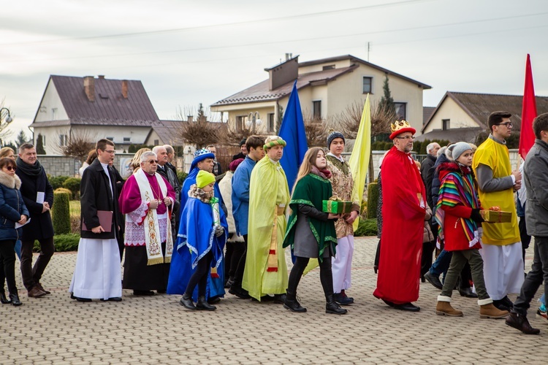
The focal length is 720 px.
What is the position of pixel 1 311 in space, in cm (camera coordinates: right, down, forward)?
(-314, 148, 822)

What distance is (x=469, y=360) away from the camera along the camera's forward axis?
19.0 feet

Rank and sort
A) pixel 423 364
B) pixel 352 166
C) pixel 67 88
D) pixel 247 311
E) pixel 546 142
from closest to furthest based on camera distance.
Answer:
pixel 423 364 → pixel 546 142 → pixel 247 311 → pixel 352 166 → pixel 67 88

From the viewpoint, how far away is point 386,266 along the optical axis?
8.06 metres

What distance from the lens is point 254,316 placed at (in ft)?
25.7

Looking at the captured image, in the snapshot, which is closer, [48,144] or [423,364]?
[423,364]

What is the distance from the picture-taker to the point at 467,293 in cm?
897

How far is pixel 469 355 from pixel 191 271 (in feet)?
12.4

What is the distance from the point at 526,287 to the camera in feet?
22.2

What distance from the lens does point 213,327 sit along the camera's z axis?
23.7ft

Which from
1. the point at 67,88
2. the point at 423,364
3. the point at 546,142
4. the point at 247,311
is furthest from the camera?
the point at 67,88

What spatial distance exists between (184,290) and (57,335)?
6.64 ft

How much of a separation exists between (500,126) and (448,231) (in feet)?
4.33

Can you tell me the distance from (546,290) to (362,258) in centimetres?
639

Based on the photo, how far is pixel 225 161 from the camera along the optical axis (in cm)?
3038

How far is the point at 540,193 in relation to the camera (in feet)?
21.9

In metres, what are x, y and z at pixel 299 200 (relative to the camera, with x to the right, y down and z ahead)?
(0.28, 0.20, 7.80)

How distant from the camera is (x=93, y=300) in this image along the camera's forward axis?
8.98m

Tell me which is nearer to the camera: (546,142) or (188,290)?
(546,142)

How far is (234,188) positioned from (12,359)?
379cm

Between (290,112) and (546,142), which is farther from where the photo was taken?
(290,112)

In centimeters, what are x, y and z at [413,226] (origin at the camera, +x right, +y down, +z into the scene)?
(155, 49, 798)

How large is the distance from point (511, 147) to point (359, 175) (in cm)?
3047
